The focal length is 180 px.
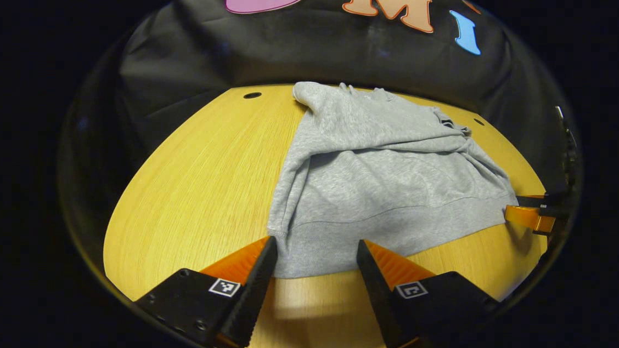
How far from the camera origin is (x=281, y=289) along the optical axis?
11.8 cm

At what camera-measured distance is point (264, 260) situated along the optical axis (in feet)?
0.344

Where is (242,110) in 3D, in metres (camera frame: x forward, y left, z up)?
(0.363, 0.158, 0.167)

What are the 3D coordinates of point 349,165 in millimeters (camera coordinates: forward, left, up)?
(214, -50, 12)

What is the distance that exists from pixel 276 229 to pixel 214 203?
86mm

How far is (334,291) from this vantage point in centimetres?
11.5

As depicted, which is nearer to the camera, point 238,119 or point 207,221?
point 207,221

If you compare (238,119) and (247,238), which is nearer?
(247,238)

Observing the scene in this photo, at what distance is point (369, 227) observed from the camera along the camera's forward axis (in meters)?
0.155

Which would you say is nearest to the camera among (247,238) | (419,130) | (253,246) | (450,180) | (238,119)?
(253,246)

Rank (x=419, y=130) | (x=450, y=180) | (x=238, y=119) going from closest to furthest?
(x=450, y=180) → (x=419, y=130) → (x=238, y=119)

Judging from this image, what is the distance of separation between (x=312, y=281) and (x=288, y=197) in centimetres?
9.5

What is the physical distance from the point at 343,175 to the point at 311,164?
43 millimetres

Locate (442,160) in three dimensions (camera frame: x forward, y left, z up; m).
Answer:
(0.228, -0.218, 0.026)

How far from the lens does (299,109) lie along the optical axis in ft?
1.164

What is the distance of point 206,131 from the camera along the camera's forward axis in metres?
0.299

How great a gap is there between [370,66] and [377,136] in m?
0.377

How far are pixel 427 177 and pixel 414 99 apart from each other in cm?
43.9

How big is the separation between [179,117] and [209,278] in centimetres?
67.5

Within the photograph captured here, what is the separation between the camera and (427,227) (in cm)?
15.0

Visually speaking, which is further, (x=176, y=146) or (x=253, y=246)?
(x=176, y=146)

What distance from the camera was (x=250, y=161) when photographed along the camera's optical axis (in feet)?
0.756

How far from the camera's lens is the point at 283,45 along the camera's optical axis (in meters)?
0.391
